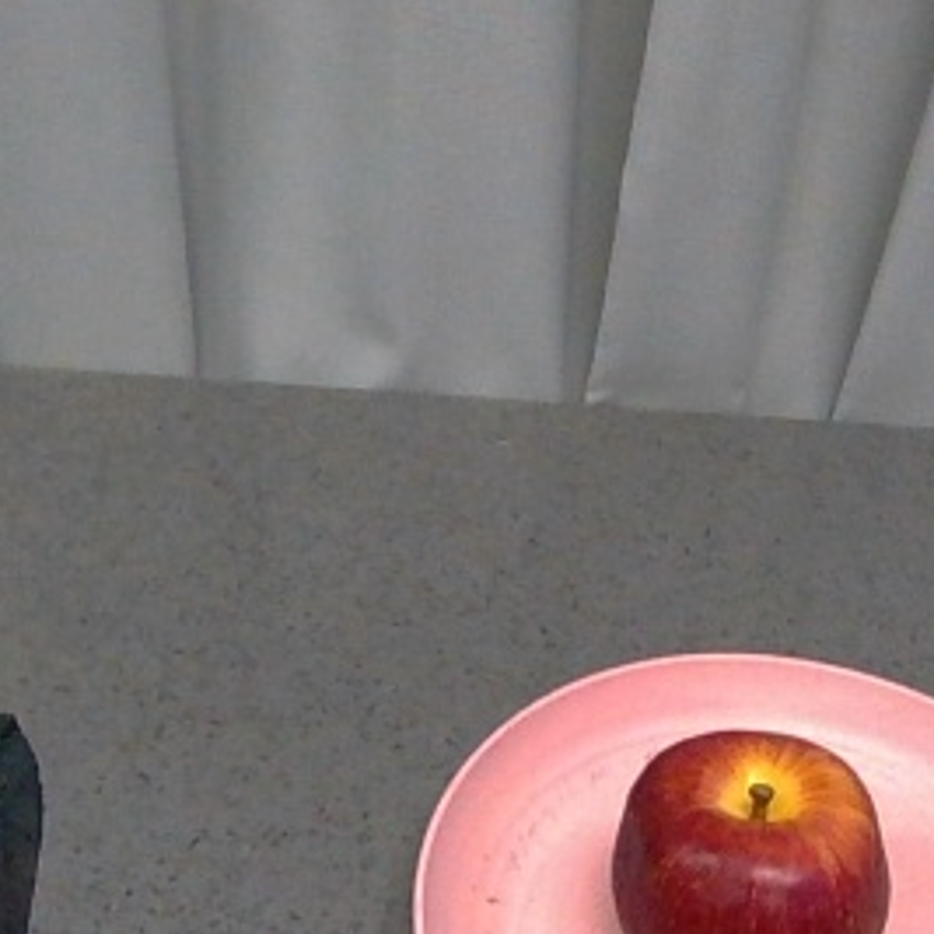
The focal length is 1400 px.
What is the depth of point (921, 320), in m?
0.673
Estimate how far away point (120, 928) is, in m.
0.424
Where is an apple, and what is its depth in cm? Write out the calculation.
Pixel: (746, 855)
Edge pixels: (613, 885), (886, 885)
Span in the image = 886 - 613 = 273 px
Real span ≈ 7.2 cm
Distance from the camera = focal length × real span / span in the image = 1400 × 7.2 / 273 = 36.9 cm
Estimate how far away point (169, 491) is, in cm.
63.2
